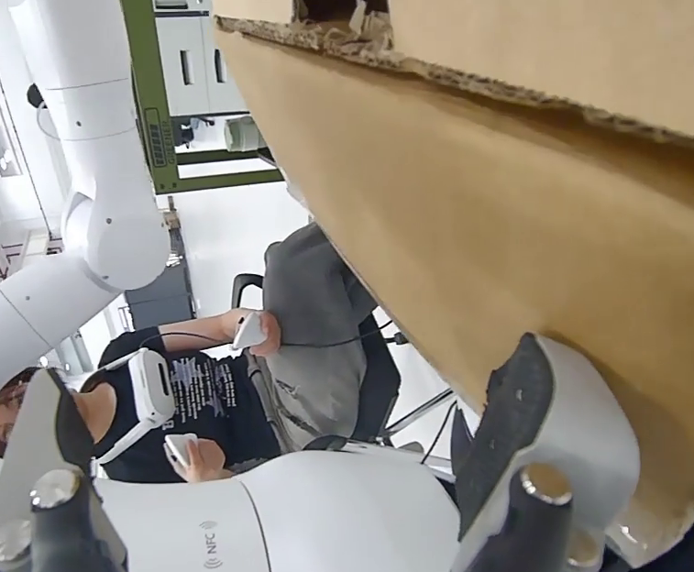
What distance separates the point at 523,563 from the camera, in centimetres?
6.1

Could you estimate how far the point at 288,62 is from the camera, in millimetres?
174

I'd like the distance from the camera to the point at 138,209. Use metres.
0.491

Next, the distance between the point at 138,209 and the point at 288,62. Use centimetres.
38.5

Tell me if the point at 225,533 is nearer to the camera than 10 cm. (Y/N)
N

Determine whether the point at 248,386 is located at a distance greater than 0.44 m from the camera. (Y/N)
Y

